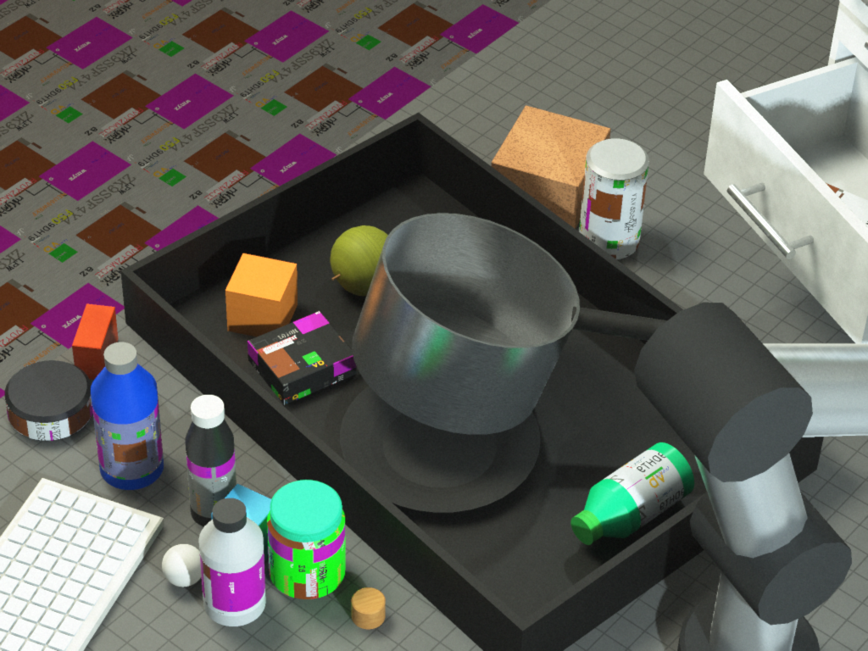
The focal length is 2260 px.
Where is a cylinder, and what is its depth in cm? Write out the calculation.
Pixel: (368, 608)
Endpoints: (368, 587), (368, 628)
Span in the image = 628 - 587 = 41 px
True span ≈ 3.7 cm
Distance from the camera = focal length · true span / span in the image = 2260 · 3.7 / 41 = 204.0 cm
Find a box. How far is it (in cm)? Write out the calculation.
Pixel: (94, 338)
Endpoints: (84, 371), (107, 306)
Span in the image = √((107 - 84)² + (371 - 306)²) = 69 px
True span ≈ 7.0 cm
Distance from the camera = focal length · true span / span in the image = 2260 · 7.0 / 69 = 229.3 cm
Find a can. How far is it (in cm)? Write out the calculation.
Pixel: (614, 196)
Endpoints: (606, 252), (620, 139)
Span in the image = √((620 - 606)² + (252 - 139)²) = 114 px
True span ≈ 12.3 cm
Distance from the camera = focal length · true span / span in the image = 2260 · 12.3 / 114 = 243.8 cm
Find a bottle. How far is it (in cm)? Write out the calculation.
Pixel: (126, 420)
Endpoints: (94, 419), (159, 412)
Span in the image = √((159 - 94)² + (419 - 412)²) = 65 px
True span ≈ 6.1 cm
Distance from the camera = focal length · true span / span in the image = 2260 · 6.1 / 65 = 212.1 cm
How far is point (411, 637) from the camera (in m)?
2.057
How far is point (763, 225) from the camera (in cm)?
216.0
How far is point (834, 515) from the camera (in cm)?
217.4
